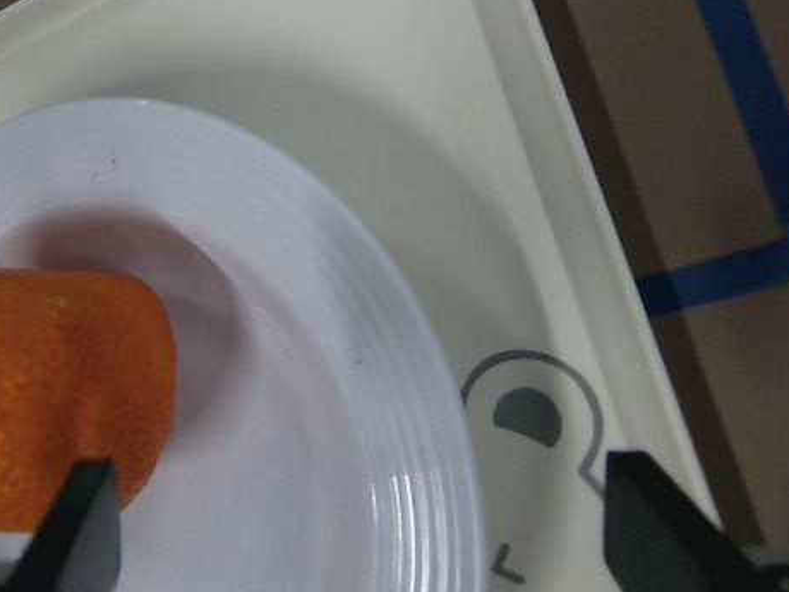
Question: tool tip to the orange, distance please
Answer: From the end effector fingertips to the orange it is 0.080 m.

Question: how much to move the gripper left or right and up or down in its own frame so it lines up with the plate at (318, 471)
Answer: To line the gripper up with the plate at (318, 471) in its own frame, it should move 0.006 m left and 0.031 m down.

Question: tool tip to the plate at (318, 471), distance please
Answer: From the end effector fingertips to the plate it is 0.070 m.

